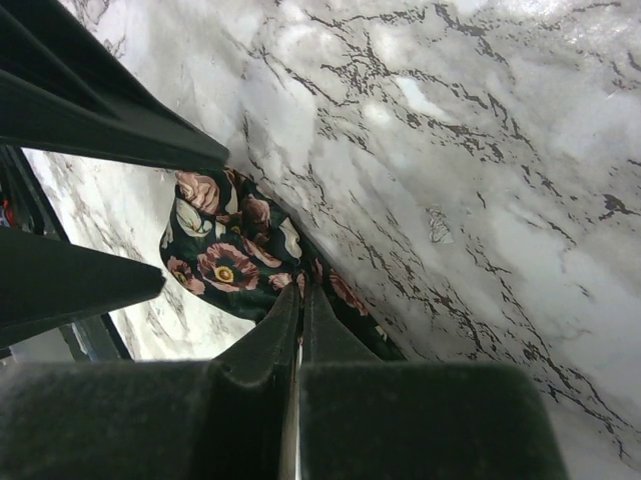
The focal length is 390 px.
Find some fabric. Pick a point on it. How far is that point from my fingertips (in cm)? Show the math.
Where the fingertips would meet: pixel (307, 294), depth ≈ 14.9 cm
Fabric: pixel (232, 247), depth ≈ 14.0 cm
Forward = object depth − fingertip depth = 14.0 − 14.9 = -0.9 cm
Right of the fingertips ≈ -2.6 cm
Down from the fingertips ≈ -1.8 cm
Straight-line distance = √(forward² + right² + down²) = √((-0.9)² + (-2.6)² + (-1.8)²) = 3.3 cm
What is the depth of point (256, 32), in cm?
14.7
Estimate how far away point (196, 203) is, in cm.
13.9
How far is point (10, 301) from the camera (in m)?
0.134
